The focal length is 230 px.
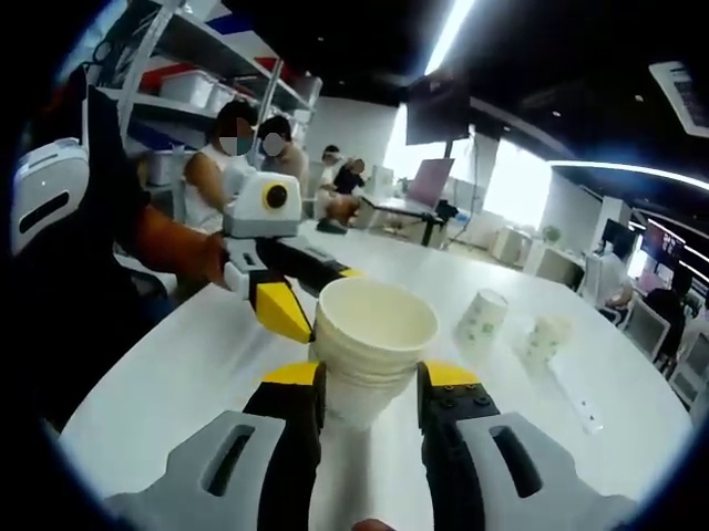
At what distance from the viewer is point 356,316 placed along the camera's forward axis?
0.140 m

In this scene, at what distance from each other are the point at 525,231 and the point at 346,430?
5915 mm

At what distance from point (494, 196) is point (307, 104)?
4.244m

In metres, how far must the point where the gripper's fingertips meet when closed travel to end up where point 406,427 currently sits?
0.119

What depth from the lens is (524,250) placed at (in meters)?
4.084

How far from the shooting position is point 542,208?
4535mm

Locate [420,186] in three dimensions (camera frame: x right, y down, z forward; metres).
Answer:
(0.247, -0.336, 1.069)

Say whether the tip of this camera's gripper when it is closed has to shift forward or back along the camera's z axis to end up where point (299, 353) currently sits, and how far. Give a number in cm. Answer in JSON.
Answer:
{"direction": "forward", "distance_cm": 11.6}

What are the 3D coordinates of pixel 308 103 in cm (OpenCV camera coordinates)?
(-85.0, -216.9, 273.1)

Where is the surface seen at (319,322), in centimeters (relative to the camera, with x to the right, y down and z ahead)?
(-2.6, 3.5, 11.8)

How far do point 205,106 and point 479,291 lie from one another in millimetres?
1849

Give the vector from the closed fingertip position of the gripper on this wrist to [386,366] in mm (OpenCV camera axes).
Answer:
(-3, -2, -23)

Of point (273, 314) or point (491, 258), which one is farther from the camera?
point (491, 258)

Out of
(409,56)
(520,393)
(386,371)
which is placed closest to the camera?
(386,371)

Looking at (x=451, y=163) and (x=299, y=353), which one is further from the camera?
(x=451, y=163)

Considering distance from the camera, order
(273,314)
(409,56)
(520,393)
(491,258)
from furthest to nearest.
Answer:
(491,258)
(409,56)
(520,393)
(273,314)

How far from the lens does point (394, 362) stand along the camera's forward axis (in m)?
0.104

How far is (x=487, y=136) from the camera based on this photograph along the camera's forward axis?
425.4 cm

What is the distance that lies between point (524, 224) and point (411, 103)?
506.7 cm

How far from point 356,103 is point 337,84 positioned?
682 millimetres

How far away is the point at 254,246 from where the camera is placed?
18.0 cm

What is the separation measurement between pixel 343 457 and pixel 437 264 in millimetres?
594

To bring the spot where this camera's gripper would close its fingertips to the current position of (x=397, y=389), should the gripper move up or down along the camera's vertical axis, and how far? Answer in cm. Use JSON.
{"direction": "down", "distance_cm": 2.1}

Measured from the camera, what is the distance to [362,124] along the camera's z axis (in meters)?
4.423

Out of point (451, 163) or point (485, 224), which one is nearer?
point (451, 163)

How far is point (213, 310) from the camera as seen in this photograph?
0.855 ft

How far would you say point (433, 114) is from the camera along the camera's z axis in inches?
33.47
